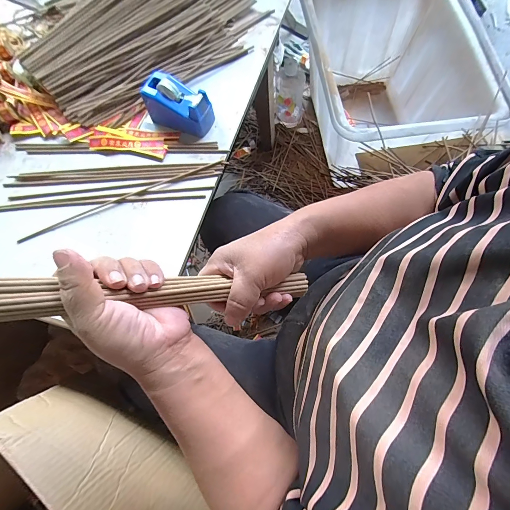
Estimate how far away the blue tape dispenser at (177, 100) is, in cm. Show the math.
Opposite edges: (141, 88), (213, 124)
Real size ≈ 12.8 cm
Size in the image = √((213 - 141)² + (124 - 88)²) = 80 px
Focal length ≈ 290 px
Depth = focal length · real size / size in the image = 290 · 12.8 / 80 = 46.4 cm
